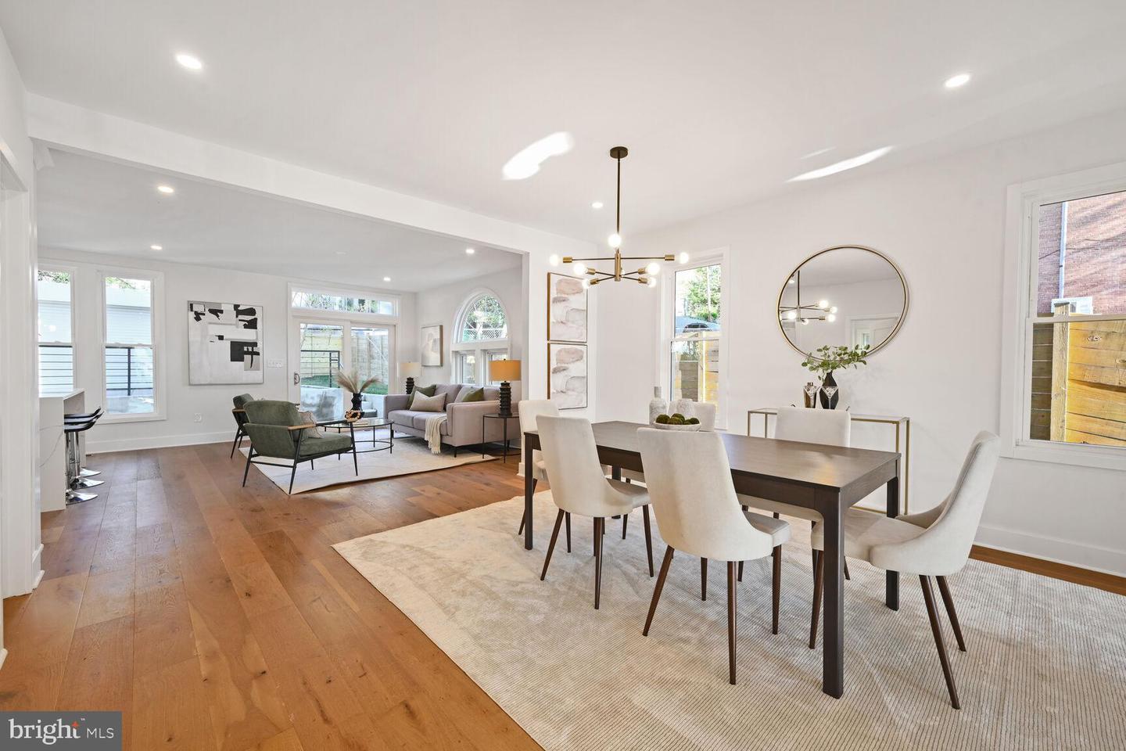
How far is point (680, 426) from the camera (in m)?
2.62
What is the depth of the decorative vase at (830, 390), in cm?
333.1
